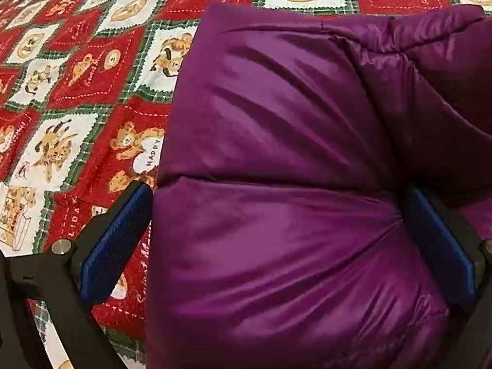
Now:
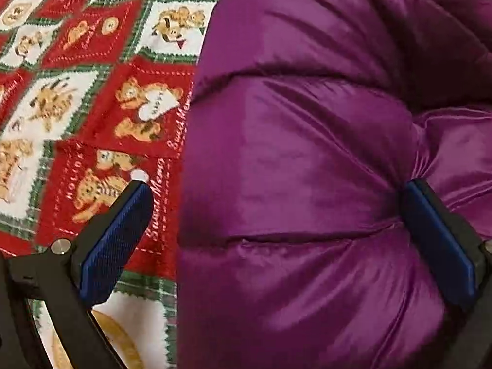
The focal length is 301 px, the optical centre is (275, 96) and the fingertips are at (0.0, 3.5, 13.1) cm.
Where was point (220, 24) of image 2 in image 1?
[179, 97]
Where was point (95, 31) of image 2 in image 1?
[97, 66]
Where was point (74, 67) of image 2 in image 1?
[76, 108]
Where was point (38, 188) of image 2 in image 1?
[40, 241]
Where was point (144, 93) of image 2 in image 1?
[140, 140]
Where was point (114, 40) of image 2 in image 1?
[116, 76]
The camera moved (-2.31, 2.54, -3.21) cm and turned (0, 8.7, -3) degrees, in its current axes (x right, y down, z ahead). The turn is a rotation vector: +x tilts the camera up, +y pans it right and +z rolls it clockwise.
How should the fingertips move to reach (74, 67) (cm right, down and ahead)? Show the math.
In image 1: (76, 108)
Lens distortion: large, but it has little effect on this depth
Corrected for the turn = (76, 108) rotated by (0, -8.7, 3) degrees = (2, 96)
Parallax in x = 2 - 74 = -72 px
Pixels from centre = 2 - 275 = -273 px
Depth = (focal length * move right - pixels from centre * move ahead) / parallax = (301 * (-2.31) - (-273) * (-3.21)) / (-72) = (-695.31 - 876.33) / (-72) = -1571.64 / (-72) = 21.8 cm
Right of the camera ≈ -17.5 cm
Down from the camera ≈ -2.5 cm
From the fingertips = (right, down, depth) - fingertips = (-17.5, -2.5, 21.8) - (0.0, 3.5, 13.1) = (-17.5, -6.0, 8.7) cm
Would closing now pinch that exact spot? no
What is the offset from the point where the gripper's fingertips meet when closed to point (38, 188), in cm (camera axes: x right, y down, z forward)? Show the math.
In image 1: (40, 241)
Lens distortion: too large to triangulate
Estimated depth ≈ 13.6 cm
Right of the camera ≈ -14.7 cm
Down from the camera ≈ 5.7 cm
From the fingertips = (right, down, depth) - fingertips = (-14.7, 5.7, 13.6) - (0.0, 3.5, 13.1) = (-14.7, 2.2, 0.5) cm
Would closing now pinch that exact spot? no
